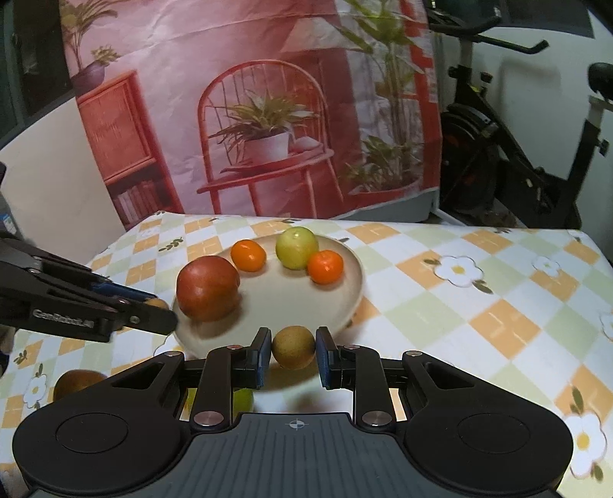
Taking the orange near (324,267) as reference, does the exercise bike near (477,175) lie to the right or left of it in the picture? right
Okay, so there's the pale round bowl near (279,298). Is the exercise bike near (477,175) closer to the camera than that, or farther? farther
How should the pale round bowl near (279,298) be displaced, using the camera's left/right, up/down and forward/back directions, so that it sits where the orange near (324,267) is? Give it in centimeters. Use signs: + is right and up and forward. (4.5, 3.2, -0.9)
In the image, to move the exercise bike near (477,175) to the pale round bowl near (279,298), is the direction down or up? down
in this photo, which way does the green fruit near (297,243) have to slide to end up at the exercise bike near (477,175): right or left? right
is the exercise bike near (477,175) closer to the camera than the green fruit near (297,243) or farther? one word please farther
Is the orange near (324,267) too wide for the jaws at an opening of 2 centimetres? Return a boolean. true
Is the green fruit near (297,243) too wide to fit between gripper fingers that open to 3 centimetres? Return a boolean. true
